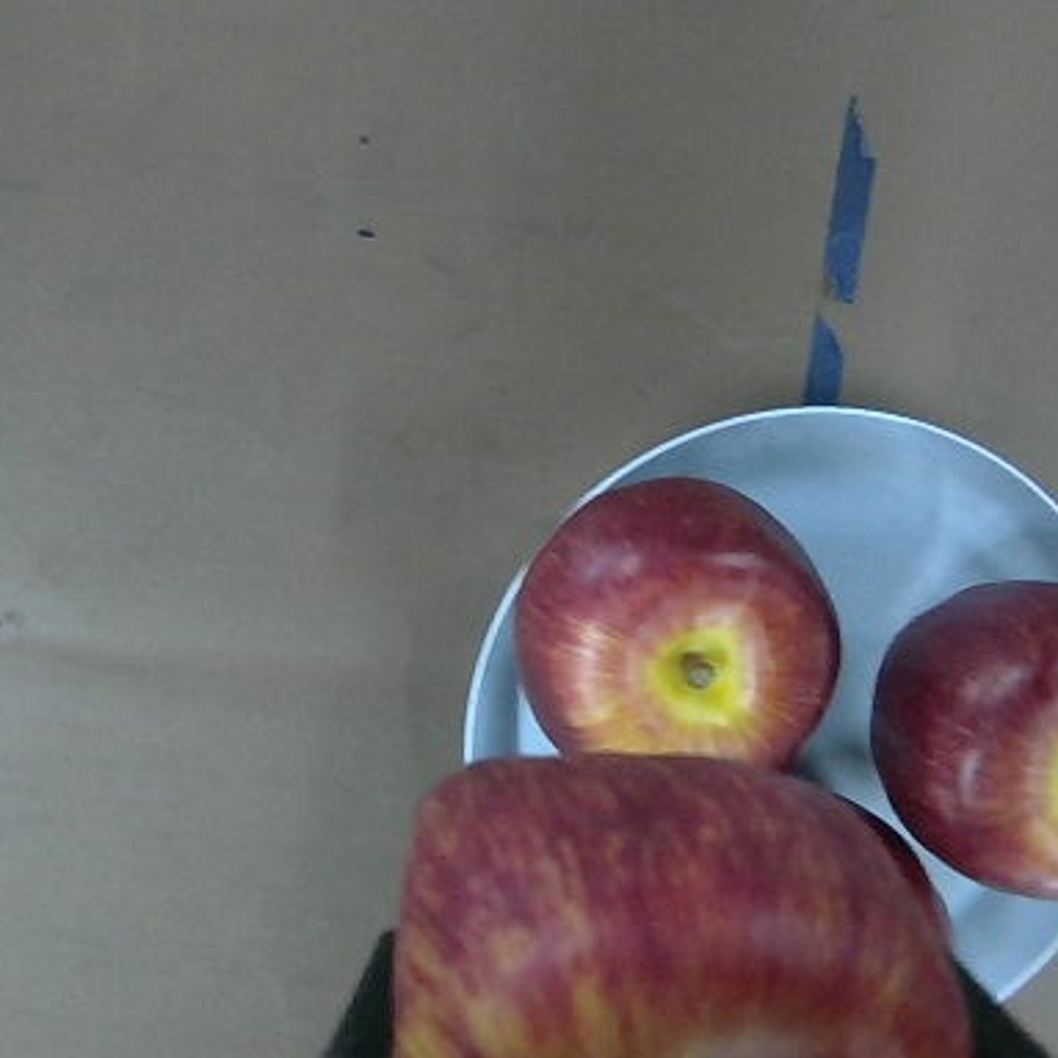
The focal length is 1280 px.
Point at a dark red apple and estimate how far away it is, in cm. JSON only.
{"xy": [675, 622], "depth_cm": 28.0}
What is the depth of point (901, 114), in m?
0.338
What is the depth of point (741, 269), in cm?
34.0
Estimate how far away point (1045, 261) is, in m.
0.344
